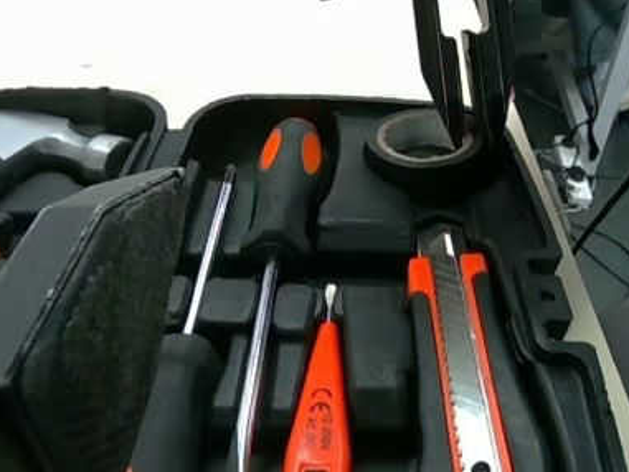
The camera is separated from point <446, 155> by 25.9 centimetres.
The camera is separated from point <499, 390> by 18.3 centimetres.
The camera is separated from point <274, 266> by 22.5 centimetres.
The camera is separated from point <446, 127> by 27.1 centimetres.
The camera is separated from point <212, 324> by 20.6 centimetres.
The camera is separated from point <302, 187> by 25.1 centimetres.
